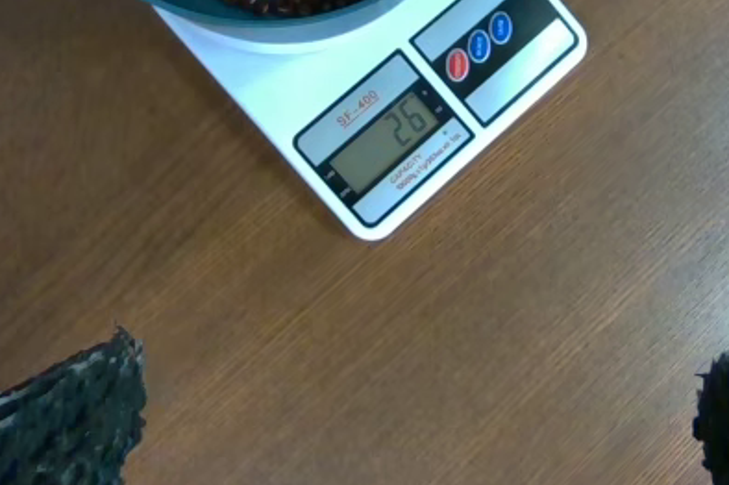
<question>gripper axis vs the white scale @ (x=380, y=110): inside 0.027 m? (Y/N)</question>
<answer>N</answer>
<question>The white scale: how far in front of the fingers, along the direction the hand points? Use a full sentence.</question>
<answer>Only counting the approach direction, the white scale is forward of the fingertip plane by 0.197 m.</answer>
